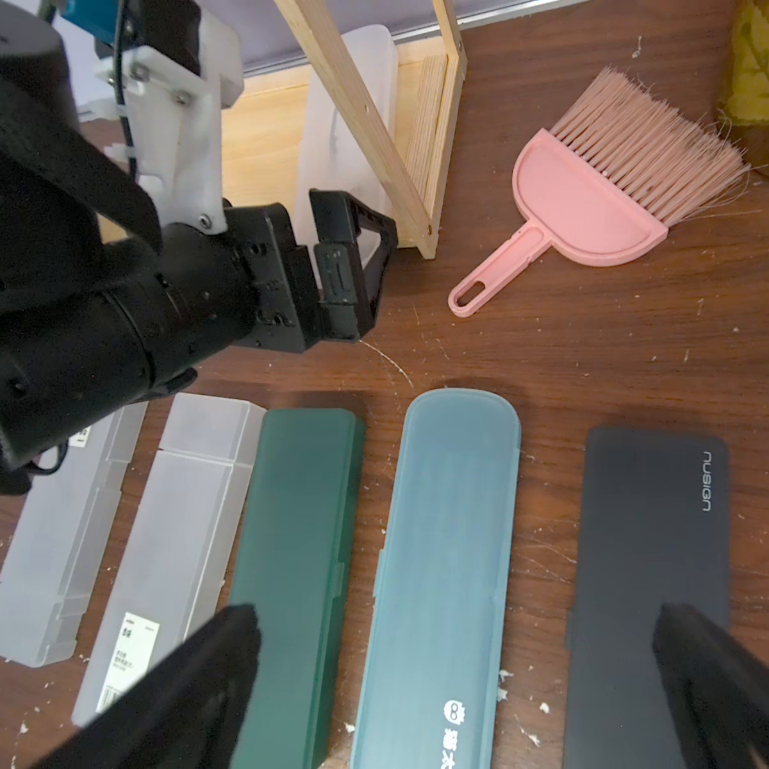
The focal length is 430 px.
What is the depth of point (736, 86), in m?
0.267
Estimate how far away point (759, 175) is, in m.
0.278
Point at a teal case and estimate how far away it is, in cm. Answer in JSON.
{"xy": [426, 716], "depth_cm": 22.8}
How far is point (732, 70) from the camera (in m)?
0.269
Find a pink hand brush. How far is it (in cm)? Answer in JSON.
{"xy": [627, 166], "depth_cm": 30.1}
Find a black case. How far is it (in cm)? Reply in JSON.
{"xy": [657, 482], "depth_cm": 22.3}
